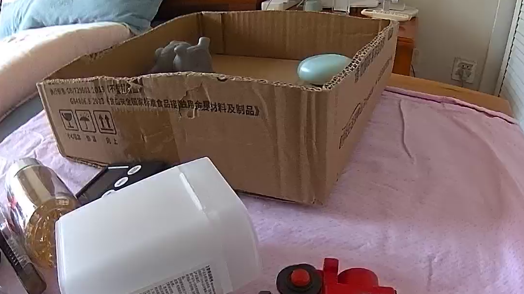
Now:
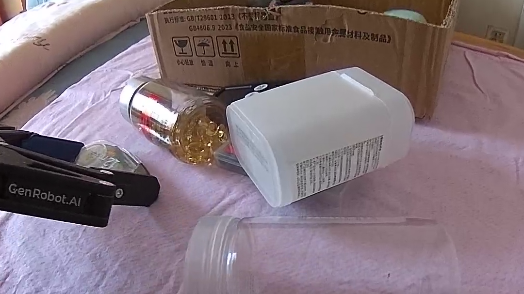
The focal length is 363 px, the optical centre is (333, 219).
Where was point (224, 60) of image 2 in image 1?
[104, 137]
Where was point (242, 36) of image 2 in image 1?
[114, 111]
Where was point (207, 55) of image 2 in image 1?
[90, 131]
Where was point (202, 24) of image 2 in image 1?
[79, 97]
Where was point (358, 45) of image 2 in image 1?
[225, 119]
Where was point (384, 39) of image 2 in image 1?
[252, 112]
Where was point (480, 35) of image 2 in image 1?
[446, 68]
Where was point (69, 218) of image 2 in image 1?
out of view
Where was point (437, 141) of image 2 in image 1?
[326, 238]
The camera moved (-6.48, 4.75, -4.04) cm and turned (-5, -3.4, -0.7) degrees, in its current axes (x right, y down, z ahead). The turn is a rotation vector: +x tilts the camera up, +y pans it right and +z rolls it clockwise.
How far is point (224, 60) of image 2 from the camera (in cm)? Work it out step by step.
Match in image 1: (104, 137)
Lens distortion: too large to triangulate
Estimated depth ≈ 26.6 cm
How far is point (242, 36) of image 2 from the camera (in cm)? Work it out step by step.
Match in image 1: (114, 111)
Lens distortion: too large to triangulate
Estimated depth ≈ 24.4 cm
